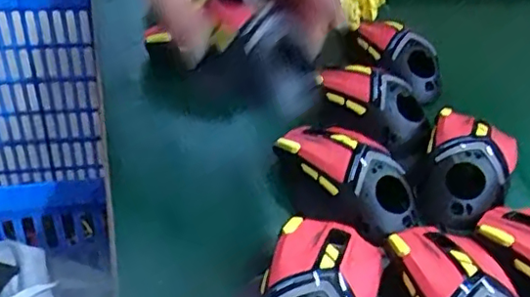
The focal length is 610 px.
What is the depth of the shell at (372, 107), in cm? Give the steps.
Edges: (317, 81), (429, 125)
Physical span ~ 9.6 cm
Apparent span = sqrt((429 - 317)**2 + (125 - 81)**2) = 120 px
Distance from the camera = focal length * physical span / apparent span = 610 * 9.6 / 120 = 48.8 cm
